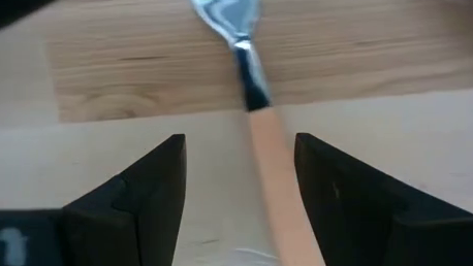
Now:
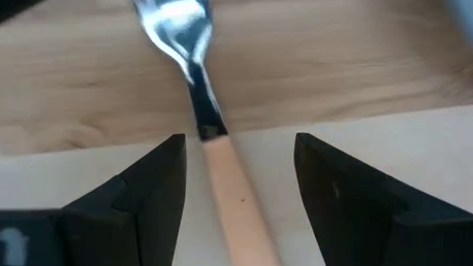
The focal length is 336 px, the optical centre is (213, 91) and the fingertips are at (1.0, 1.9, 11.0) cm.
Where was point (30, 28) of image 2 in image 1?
[91, 4]
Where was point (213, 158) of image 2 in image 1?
[258, 129]
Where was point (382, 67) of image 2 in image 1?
[422, 46]
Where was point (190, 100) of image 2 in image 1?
[237, 75]
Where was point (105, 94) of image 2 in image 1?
[158, 67]
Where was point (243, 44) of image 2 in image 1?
[288, 22]
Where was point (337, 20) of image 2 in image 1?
[378, 0]
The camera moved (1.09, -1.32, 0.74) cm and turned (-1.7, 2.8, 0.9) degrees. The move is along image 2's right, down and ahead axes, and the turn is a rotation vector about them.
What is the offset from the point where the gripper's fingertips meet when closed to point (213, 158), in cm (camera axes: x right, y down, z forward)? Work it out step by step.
Match in image 1: (258, 129)
Lens distortion: small
Without the rotation = (258, 129) rotated by (1.7, -2.8, -0.9) degrees = (242, 118)
Parallax in y = 118 - 158 = -40 px
Pixels from centre = 118 - 91 = 27 px
Depth = (focal length · move down - pixels from centre · move ahead) / parallax = (336 · (-1.32) - 27 · 0.74) / (-40) = (-443.52 - 19.98) / (-40) = -463.5 / (-40) = 11.6 cm
Right of the camera = (x - centre x) · depth / focal length = (213 - 213) · 11.6 / 336 = 0.0 cm
Down from the camera = (y - centre y) · depth / focal length = (158 - 91) · 11.6 / 336 = 2.3 cm
From the fingertips = (right, down, depth) - fingertips = (0.0, 2.3, 11.6) - (1.0, 1.9, 11.0) = (-1.0, 0.4, 0.6) cm
If I closed now, would that point be between the fingertips? yes
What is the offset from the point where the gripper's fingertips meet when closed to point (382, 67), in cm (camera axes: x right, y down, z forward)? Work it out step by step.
Match in image 1: (422, 46)
Lens distortion: small
Without the rotation = (422, 46) rotated by (1.7, -2.8, -0.9) degrees = (400, 34)
Parallax in y = 34 - 67 = -33 px
Pixels from centre = 34 - 91 = -57 px
Depth = (focal length · move down - pixels from centre · move ahead) / parallax = (336 · (-1.32) - (-57) · 0.74) / (-33) = (-443.52 - (-42.18)) / (-33) = -401.34 / (-33) = 12.2 cm
Right of the camera = (x - centre x) · depth / focal length = (382 - 213) · 12.2 / 336 = 6.1 cm
Down from the camera = (y - centre y) · depth / focal length = (67 - 91) · 12.2 / 336 = -0.9 cm
From the fingertips = (right, down, depth) - fingertips = (6.1, -0.9, 12.2) - (1.0, 1.9, 11.0) = (5.1, -2.8, 1.2) cm
If I closed now, would that point be between the fingertips? no
